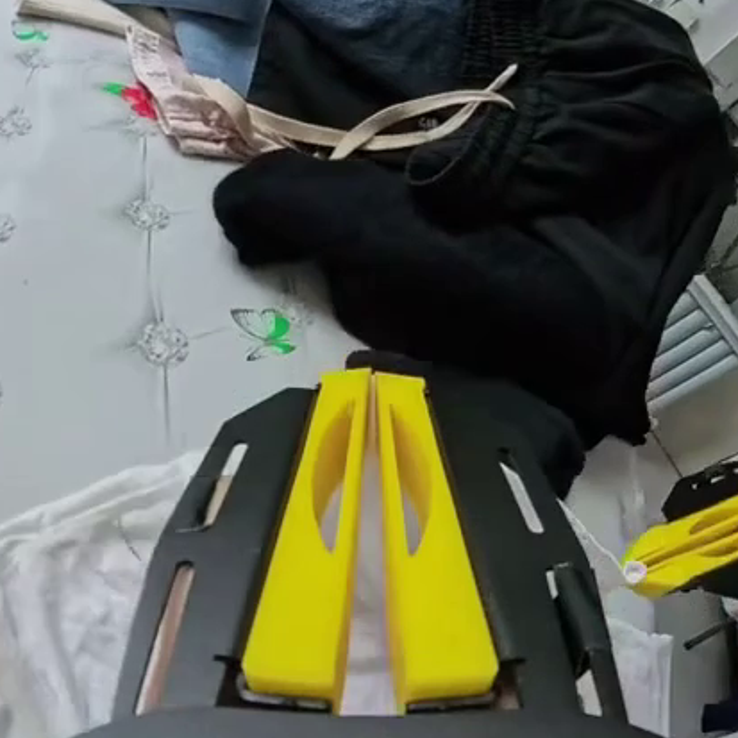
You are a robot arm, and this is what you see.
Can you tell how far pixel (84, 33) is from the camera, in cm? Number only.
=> 39.5
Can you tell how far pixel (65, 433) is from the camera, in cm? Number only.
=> 22.3
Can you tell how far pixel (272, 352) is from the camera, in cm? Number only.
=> 32.8
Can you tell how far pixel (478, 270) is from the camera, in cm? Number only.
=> 34.9
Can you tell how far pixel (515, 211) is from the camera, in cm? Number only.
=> 39.4
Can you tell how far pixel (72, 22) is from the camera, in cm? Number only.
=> 39.3
